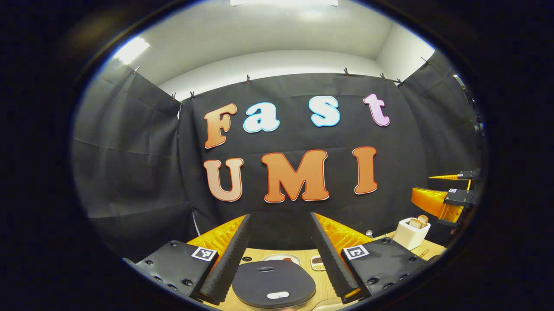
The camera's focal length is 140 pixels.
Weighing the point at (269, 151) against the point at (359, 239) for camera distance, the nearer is the point at (359, 239).
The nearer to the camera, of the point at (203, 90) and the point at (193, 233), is the point at (193, 233).
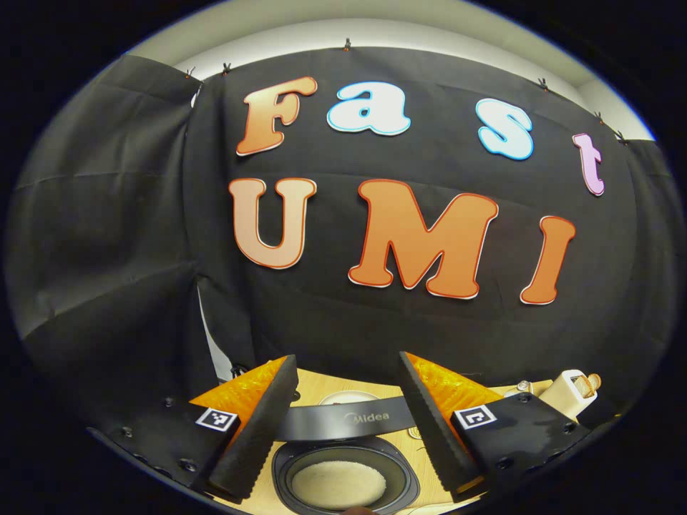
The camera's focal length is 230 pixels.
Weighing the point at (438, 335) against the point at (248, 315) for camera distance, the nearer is the point at (438, 335).
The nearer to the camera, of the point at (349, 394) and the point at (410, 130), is the point at (410, 130).
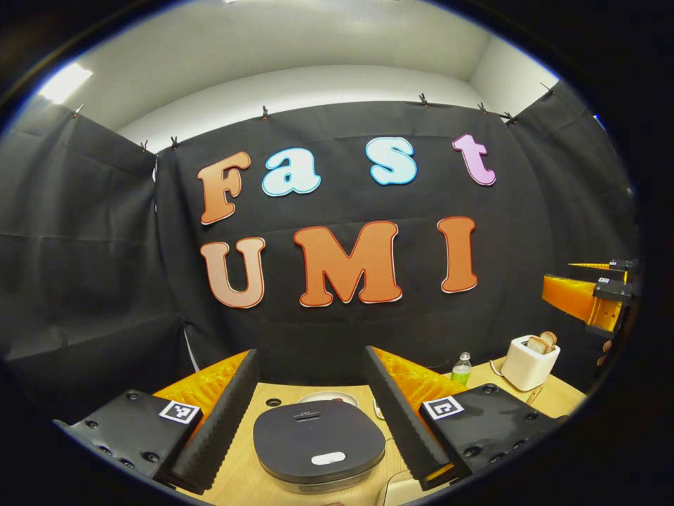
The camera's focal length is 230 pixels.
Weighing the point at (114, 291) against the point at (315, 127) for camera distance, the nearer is the point at (114, 291).
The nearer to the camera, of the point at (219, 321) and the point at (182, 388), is the point at (182, 388).
